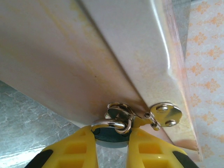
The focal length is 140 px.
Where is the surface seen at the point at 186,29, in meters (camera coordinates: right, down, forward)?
(0.319, -0.231, 0.567)

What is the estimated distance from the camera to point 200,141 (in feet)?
1.960

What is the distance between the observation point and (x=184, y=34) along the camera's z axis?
54.1cm

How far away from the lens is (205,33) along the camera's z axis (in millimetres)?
614

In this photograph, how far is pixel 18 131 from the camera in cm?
12.9

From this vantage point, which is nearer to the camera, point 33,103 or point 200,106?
point 33,103

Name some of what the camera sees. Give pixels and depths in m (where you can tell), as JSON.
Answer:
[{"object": "padlock", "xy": [109, 140], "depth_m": 0.085}, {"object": "tin box", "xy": [87, 63]}]

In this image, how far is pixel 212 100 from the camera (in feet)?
1.910

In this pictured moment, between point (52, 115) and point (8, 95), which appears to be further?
point (52, 115)

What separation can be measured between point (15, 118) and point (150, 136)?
121 mm

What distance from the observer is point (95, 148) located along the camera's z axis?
67 millimetres

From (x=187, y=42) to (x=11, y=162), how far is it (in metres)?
0.757

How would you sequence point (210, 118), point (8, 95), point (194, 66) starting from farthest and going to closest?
1. point (194, 66)
2. point (210, 118)
3. point (8, 95)

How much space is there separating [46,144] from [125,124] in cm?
11.6

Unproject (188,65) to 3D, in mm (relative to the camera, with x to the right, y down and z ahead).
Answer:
(372, -87, 648)

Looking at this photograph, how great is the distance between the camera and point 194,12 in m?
0.648

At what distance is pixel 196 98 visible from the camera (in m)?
0.620

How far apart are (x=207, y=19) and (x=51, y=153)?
790 mm
